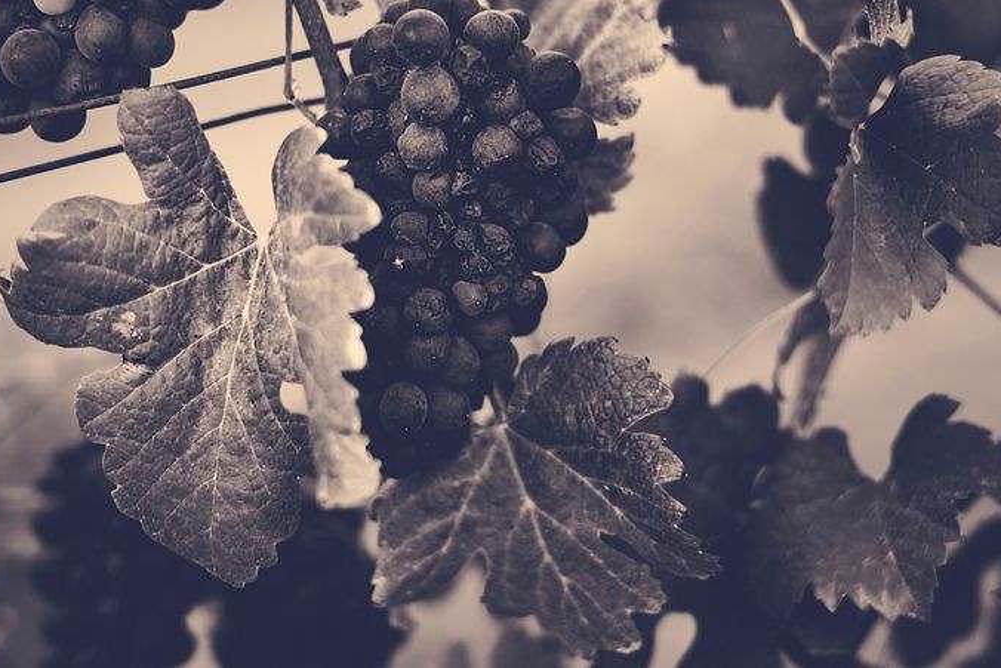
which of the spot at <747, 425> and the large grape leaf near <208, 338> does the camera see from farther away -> the spot at <747, 425>
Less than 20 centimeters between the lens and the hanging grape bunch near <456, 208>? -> no
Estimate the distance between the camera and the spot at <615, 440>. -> approximately 37.1 centimeters
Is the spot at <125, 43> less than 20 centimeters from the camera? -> no
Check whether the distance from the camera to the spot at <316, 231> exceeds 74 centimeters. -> no
